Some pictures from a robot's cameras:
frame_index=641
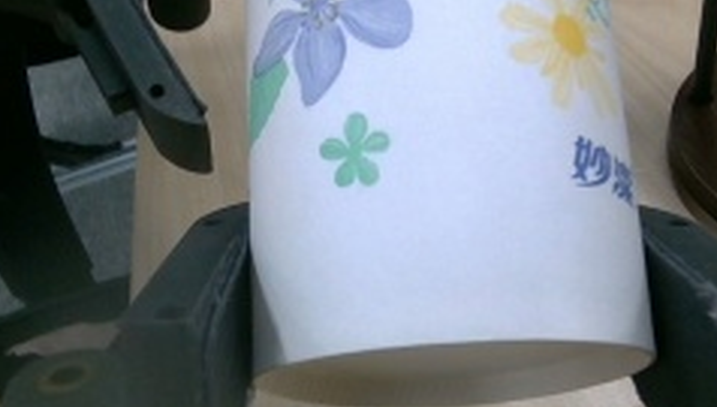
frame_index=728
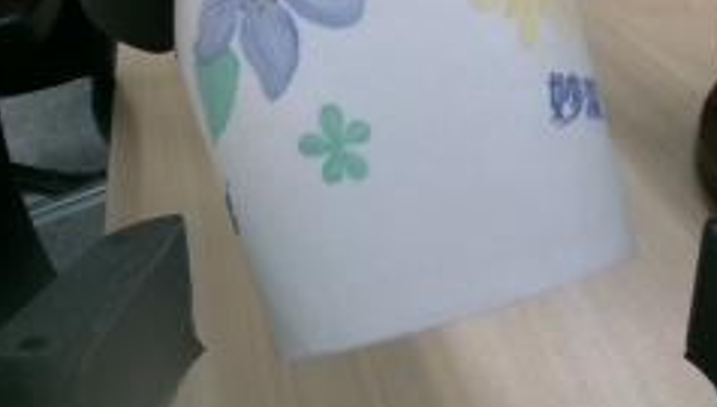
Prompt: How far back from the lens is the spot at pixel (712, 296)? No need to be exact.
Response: 4 in

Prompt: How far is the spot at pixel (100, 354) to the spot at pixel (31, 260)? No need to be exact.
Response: 17 in

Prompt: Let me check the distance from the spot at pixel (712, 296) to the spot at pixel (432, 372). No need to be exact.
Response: 4 in

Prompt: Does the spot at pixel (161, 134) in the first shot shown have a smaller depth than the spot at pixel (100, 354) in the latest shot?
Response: no

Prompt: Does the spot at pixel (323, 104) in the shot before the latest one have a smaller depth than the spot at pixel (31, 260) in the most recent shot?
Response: yes

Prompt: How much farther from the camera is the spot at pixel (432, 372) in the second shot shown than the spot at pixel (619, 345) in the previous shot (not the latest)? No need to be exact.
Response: 5 in

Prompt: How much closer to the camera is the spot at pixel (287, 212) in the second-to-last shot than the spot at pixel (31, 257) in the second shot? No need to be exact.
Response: 15 in

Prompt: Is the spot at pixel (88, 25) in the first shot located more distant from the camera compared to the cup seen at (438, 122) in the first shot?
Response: yes

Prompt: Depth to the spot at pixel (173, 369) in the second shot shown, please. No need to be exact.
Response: 4 in

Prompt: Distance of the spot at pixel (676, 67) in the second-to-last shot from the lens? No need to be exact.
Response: 10 in

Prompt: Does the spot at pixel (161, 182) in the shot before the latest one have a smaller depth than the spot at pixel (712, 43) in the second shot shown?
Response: no

